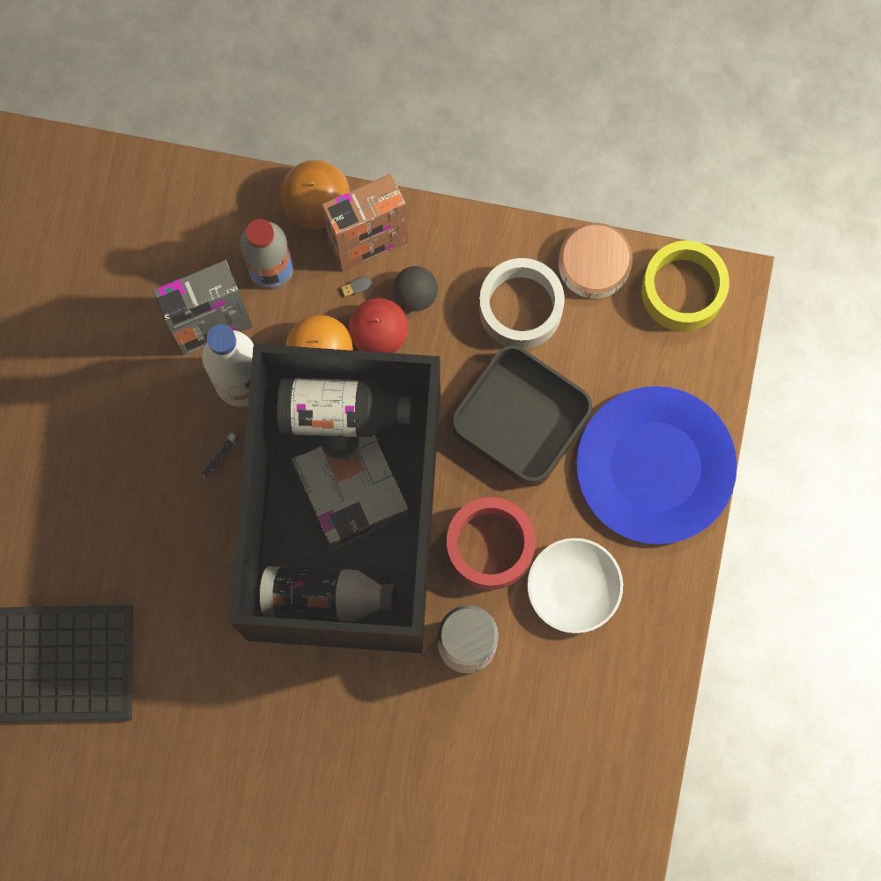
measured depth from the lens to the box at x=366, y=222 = 8.1 ft
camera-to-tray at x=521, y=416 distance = 8.5 ft
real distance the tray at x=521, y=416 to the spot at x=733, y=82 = 3.4 ft
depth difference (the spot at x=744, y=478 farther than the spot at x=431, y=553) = 2.4 ft
